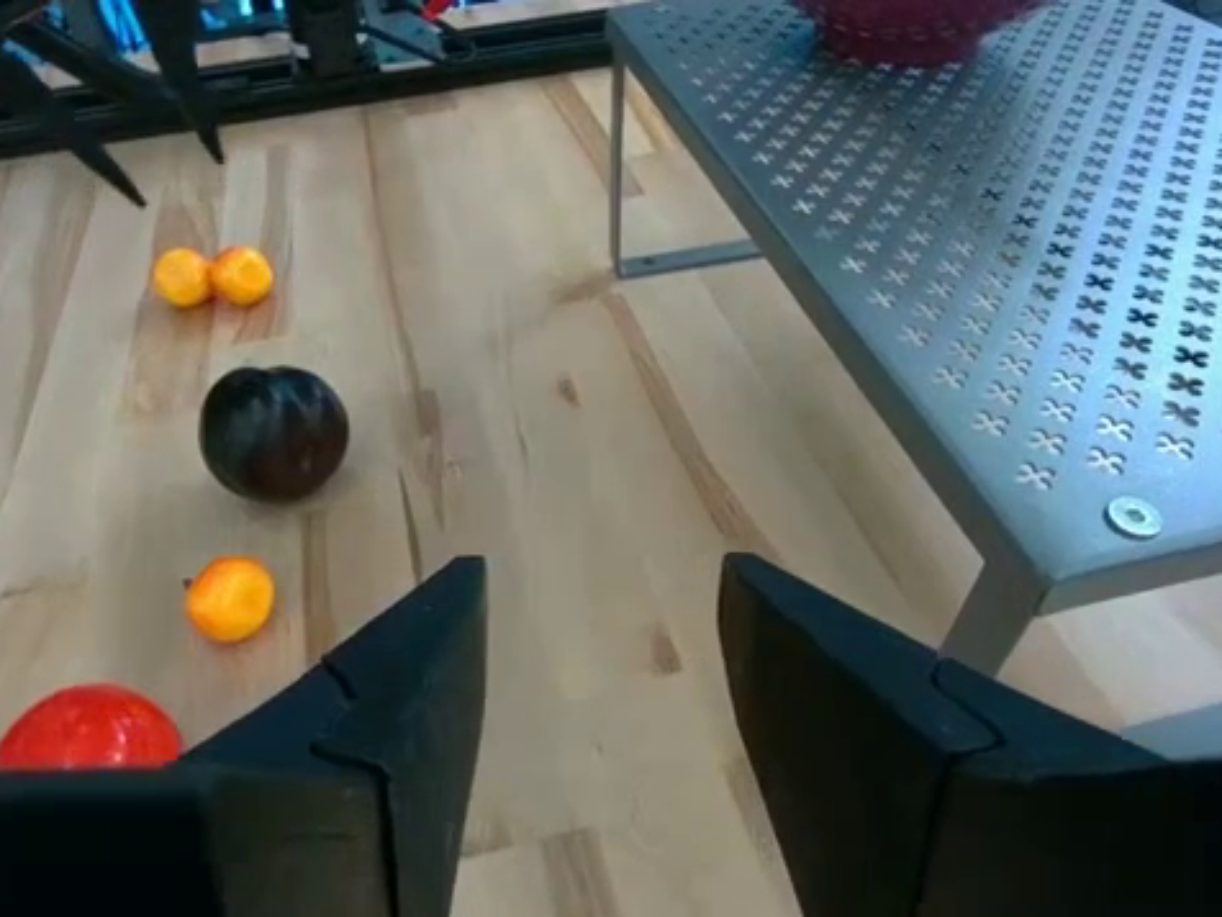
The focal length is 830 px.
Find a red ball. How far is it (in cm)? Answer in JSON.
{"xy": [93, 728], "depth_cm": 24.8}
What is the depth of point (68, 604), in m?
0.332
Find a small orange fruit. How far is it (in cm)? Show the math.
Pixel: (229, 592)
Edge pixels: (188, 599), (273, 599)
Apparent span = 273 - 188 = 85 px
Actual span ≈ 3.0 cm
Distance from the camera = focal length × actual span / apparent span = 830 × 3.0 / 85 = 29.3 cm
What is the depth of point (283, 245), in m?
0.516
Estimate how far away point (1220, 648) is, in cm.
29.0
